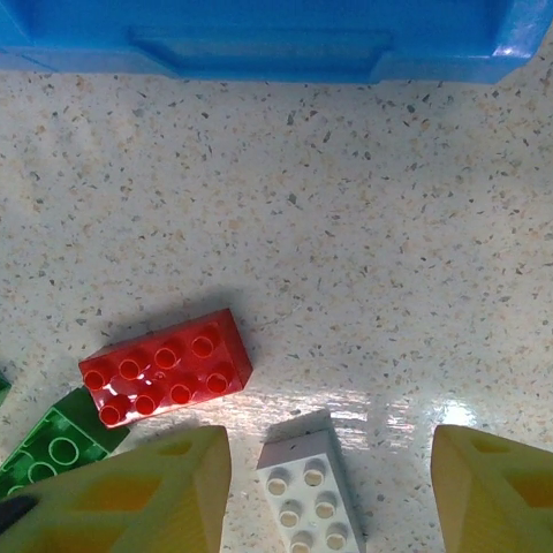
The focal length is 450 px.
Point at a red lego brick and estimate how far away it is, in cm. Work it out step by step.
Position in the image: (195, 362)
Endpoints: (91, 395), (244, 346)
Span in pixels = sqrt((244 - 91)**2 + (395 - 346)**2) = 161 px
Actual span ~ 6.6 cm
Distance = focal length * actual span / span in pixels = 450 * 6.6 / 161 = 18.4 cm
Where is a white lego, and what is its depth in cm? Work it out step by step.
Position in the image: (300, 469)
Endpoints: (272, 511), (345, 488)
Span in pixels = sqrt((345 - 272)**2 + (511 - 488)**2) = 77 px
Actual span ~ 3.3 cm
Distance = focal length * actual span / span in pixels = 450 * 3.3 / 77 = 19.3 cm
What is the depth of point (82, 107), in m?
0.183
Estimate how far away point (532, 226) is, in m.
0.185
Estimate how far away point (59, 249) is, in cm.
19.5
